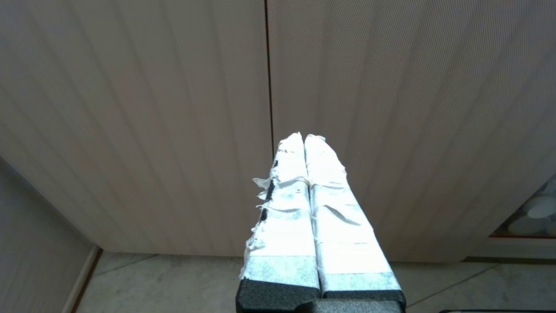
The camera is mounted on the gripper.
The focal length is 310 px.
Locate a tiled floor and estimate the distance from the camera (centimeters).
x=171, y=286, 73.6 cm
Where along the depth axis is the point at x=109, y=53, counting from the camera, in centimeters? Number only.
33.8
Is the closed ribbed doors at x=161, y=107 or is the point at x=299, y=13 the farther one from the camera?
closed ribbed doors at x=161, y=107
What's the 3D distance the point at x=191, y=284 to the point at x=453, y=40, in centimeters? Number only.
70.7
